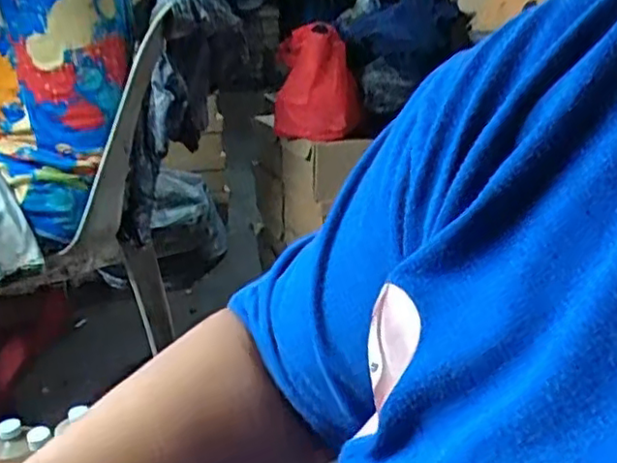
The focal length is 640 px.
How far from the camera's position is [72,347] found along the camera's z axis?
4.439ft

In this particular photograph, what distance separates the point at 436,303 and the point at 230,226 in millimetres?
2027

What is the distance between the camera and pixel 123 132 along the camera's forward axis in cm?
92.1

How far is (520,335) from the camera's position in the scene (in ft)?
0.60

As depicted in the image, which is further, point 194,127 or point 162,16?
point 194,127

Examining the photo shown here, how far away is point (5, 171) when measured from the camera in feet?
2.80

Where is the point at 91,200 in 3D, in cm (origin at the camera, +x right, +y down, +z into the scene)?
(-30.3, -4.4, 89.8)

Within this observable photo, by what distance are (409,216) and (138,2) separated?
947mm

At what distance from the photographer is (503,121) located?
0.667 ft

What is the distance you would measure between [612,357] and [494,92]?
0.10m

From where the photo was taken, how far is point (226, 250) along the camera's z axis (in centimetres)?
180.8

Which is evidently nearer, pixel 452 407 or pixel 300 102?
pixel 452 407

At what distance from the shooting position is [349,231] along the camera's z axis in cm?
27.4

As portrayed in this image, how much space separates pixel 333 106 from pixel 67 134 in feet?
1.42

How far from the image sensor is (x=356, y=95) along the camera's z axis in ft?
3.72

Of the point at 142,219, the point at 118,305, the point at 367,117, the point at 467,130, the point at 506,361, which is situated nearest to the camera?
the point at 506,361

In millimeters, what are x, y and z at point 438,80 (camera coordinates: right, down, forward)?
(51, -59, 252)

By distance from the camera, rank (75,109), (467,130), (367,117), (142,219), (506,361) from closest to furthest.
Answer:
(506,361), (467,130), (75,109), (142,219), (367,117)

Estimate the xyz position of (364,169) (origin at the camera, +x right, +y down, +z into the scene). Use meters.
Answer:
(0.025, -0.028, 0.289)

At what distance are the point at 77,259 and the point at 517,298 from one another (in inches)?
32.92

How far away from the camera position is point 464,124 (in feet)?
0.70

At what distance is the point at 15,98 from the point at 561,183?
2.781 feet

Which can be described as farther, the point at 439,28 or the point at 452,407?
the point at 439,28
